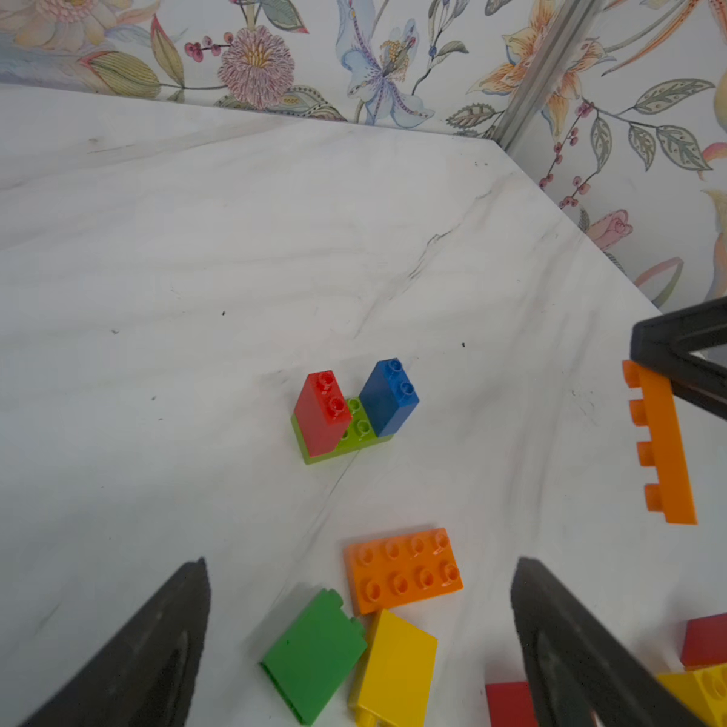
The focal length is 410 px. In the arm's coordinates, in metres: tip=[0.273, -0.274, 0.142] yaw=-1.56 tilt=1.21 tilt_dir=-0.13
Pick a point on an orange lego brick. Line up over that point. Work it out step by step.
Orange lego brick: at (402, 569)
Spot straight below the gripper: (271, 653)
Error right in the image ≈ 0.066 m
Error up in the image ≈ 0.039 m
Image right, in the arm's axes = (cos(yaw), sin(yaw)) = (cos(-1.56), sin(-1.56)) = (0.011, -1.000)
Image up, in the arm's axes = (-sin(yaw), cos(yaw)) = (1.000, 0.011)
Move = error right · image right + error up · image up = 0.066 · (0.011, -1.000) + 0.039 · (1.000, 0.011) = (0.040, -0.066) m
Goal = tip + move = (0.273, -0.274) + (0.040, -0.066) = (0.313, -0.340) m
Length of the move = √(0.040² + (-0.066)²) = 0.077 m
Lined up before the move (within 0.02 m)? 0.077 ≥ 0.02, so no
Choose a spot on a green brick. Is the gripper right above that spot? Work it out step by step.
Green brick: at (309, 662)
Spot straight below the gripper: (271, 653)
Error right in the image ≈ 0.017 m
Error up in the image ≈ -0.002 m
Image right, in the arm's axes = (cos(yaw), sin(yaw)) = (cos(-1.56), sin(-1.56)) = (0.011, -1.000)
Image up, in the arm's axes = (-sin(yaw), cos(yaw)) = (1.000, 0.011)
Move = error right · image right + error up · image up = 0.017 · (0.011, -1.000) + (-0.002) · (1.000, 0.011) = (-0.002, -0.017) m
Goal = tip + move = (0.273, -0.274) + (-0.002, -0.017) = (0.271, -0.291) m
Length of the move = √((-0.002)² + (-0.017)²) = 0.017 m
Lined up (within 0.02 m)? 0.017 < 0.02, so yes
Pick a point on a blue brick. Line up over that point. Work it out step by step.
Blue brick: at (390, 400)
Spot straight below the gripper: (271, 653)
Error right in the image ≈ 0.049 m
Error up in the image ≈ 0.118 m
Image right, in the arm's axes = (cos(yaw), sin(yaw)) = (cos(-1.56), sin(-1.56)) = (0.011, -1.000)
Image up, in the arm's axes = (-sin(yaw), cos(yaw)) = (1.000, 0.011)
Move = error right · image right + error up · image up = 0.049 · (0.011, -1.000) + 0.118 · (1.000, 0.011) = (0.119, -0.048) m
Goal = tip + move = (0.273, -0.274) + (0.119, -0.048) = (0.392, -0.322) m
Length of the move = √(0.119² + (-0.048)²) = 0.128 m
Lined up before the move (within 0.02 m)? 0.128 ≥ 0.02, so no
